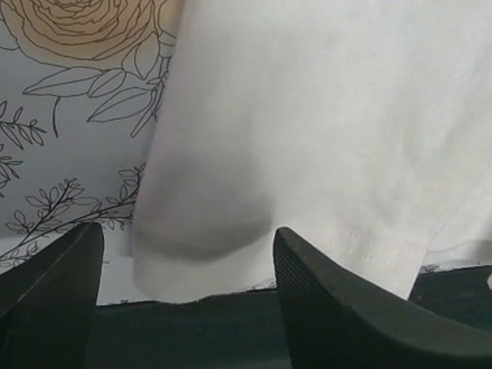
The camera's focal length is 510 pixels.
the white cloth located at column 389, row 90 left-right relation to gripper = right
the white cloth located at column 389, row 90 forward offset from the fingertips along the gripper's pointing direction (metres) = 0.028
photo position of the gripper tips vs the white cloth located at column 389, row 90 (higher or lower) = lower
